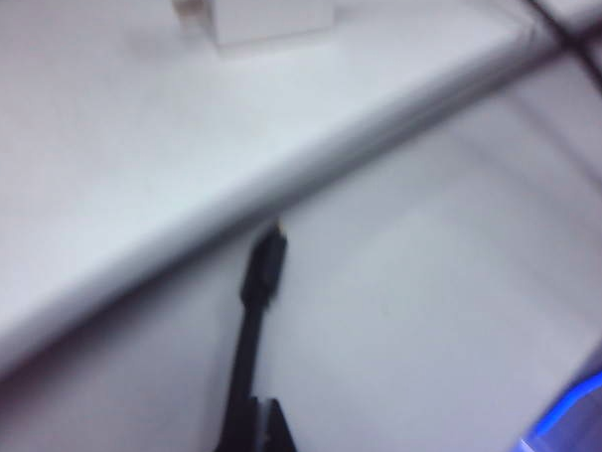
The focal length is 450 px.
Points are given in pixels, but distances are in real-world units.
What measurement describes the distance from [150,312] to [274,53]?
145 mm

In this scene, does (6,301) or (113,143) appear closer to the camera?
(6,301)

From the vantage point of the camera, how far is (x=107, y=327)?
0.597 feet

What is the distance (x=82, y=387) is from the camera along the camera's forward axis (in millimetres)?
167

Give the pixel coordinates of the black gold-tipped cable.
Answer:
(263, 274)

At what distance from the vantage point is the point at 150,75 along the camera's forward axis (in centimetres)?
21.8

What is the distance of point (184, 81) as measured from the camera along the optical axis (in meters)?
0.217

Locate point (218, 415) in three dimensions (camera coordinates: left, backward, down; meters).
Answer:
(0.030, -0.164, 0.069)

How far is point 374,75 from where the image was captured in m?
0.231

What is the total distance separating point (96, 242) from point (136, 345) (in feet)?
0.155

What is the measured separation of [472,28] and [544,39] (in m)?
0.064

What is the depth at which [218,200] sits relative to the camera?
0.173m

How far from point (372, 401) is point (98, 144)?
150mm

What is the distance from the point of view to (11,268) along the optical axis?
0.482ft

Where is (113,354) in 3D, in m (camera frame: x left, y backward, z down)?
(0.072, -0.175, 0.049)

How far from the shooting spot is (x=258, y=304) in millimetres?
186
